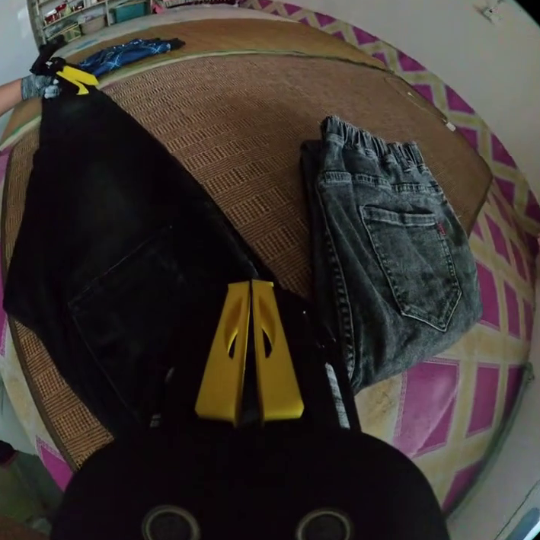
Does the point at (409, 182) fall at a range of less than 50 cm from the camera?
yes

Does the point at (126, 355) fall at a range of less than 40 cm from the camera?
yes

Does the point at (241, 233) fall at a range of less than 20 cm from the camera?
no

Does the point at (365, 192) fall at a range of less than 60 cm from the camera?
yes

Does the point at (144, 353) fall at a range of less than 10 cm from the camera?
no

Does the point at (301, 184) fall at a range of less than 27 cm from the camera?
no

